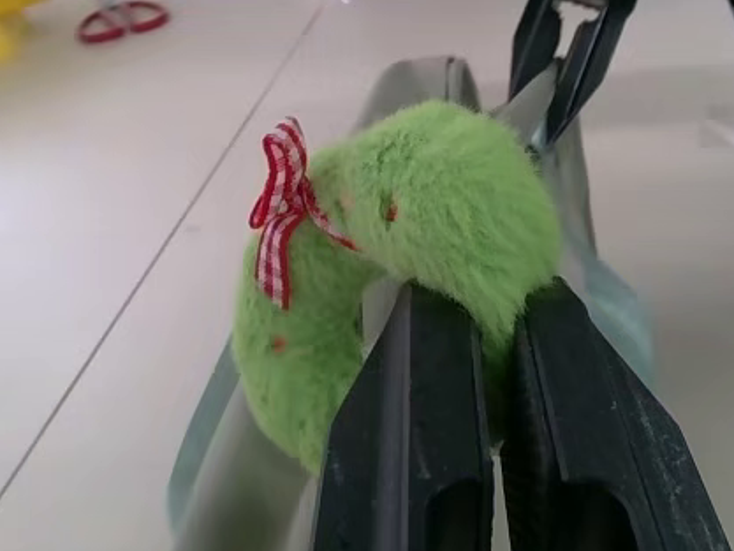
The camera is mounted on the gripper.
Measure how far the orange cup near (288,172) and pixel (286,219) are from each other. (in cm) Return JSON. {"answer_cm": null}
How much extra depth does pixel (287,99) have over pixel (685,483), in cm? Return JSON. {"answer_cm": 50.6}
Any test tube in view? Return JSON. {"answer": false}
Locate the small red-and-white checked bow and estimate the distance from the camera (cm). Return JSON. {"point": [280, 206], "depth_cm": 10.4}
